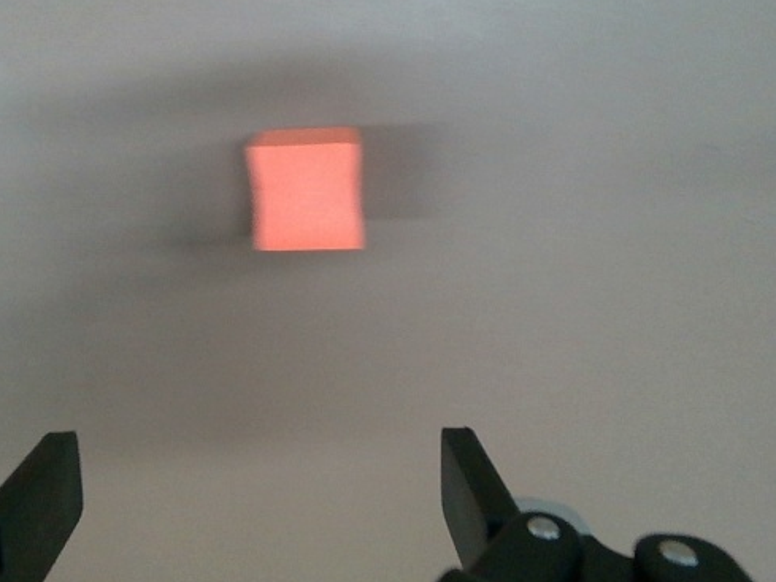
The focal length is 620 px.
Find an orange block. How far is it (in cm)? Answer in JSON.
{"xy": [303, 170], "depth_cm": 35.1}
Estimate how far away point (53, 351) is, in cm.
46.3
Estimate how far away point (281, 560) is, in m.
0.506
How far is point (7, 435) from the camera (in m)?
0.488
